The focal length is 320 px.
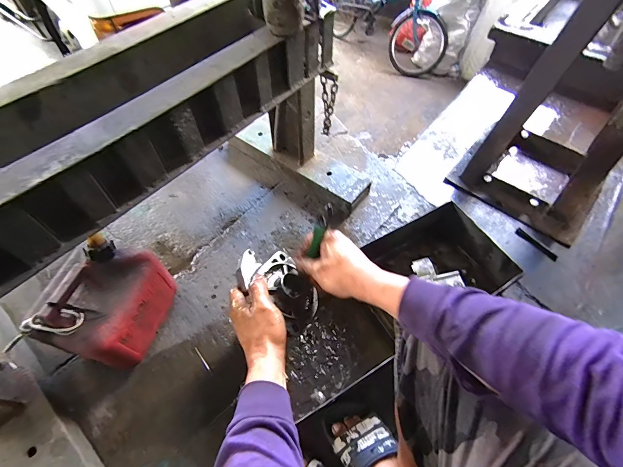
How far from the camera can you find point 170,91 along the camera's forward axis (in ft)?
1.73

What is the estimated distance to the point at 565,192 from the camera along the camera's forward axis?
3.069ft

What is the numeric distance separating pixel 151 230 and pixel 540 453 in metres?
1.04

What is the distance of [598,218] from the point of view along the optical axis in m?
1.05

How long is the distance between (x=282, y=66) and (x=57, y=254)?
1.769 feet

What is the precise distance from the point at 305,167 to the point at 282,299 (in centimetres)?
68.0

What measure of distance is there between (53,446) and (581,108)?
2.09 m

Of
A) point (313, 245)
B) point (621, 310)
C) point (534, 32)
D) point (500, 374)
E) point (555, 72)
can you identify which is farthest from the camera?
point (534, 32)

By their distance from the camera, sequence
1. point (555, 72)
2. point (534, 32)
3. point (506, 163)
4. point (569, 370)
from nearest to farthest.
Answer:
point (569, 370), point (555, 72), point (506, 163), point (534, 32)

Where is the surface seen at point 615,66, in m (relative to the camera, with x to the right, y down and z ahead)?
(0.749, -0.413, 0.792)

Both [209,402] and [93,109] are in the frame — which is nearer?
[93,109]

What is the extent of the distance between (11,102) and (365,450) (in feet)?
2.90

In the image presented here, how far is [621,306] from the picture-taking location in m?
0.71

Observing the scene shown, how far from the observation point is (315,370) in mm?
775

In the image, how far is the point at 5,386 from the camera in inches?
27.53

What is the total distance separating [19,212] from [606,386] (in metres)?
0.67

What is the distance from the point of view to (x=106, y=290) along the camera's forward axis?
27.31 inches

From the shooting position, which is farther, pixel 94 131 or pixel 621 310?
pixel 621 310

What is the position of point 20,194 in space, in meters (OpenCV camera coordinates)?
(-0.372, -0.050, 0.413)

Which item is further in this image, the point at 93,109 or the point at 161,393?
the point at 161,393

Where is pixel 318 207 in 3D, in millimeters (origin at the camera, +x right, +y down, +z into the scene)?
(25, -87, 1068)

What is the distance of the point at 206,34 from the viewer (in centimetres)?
72.7

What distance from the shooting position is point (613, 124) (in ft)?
2.66
